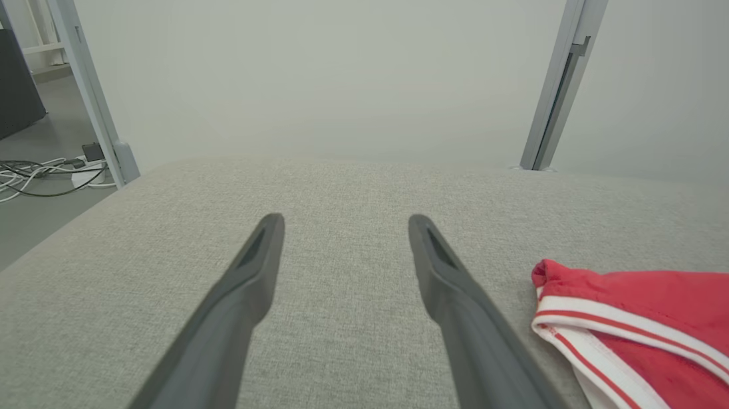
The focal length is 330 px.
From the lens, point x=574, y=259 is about 26.4cm away.
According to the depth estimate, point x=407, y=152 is 75.6cm from the camera.
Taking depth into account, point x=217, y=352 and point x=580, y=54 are 76.4cm apart.
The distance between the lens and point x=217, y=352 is 6.2cm.
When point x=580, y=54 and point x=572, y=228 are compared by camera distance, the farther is point x=580, y=54.
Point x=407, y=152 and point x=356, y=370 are 62.0cm apart.
